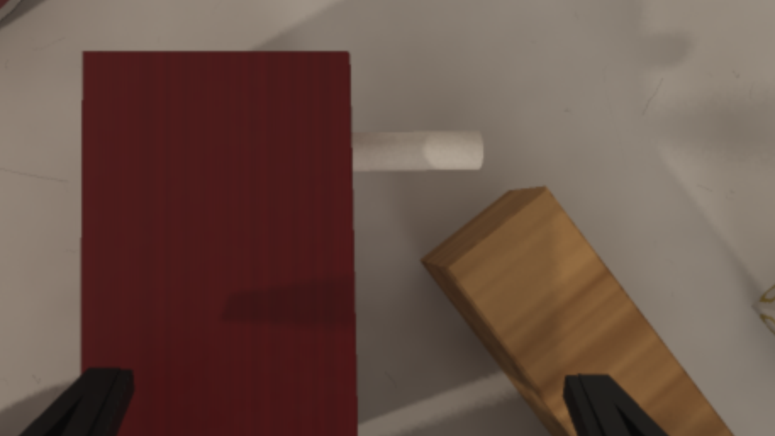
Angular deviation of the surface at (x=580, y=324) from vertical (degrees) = 90
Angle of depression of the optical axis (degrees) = 82
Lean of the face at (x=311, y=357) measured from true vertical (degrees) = 90
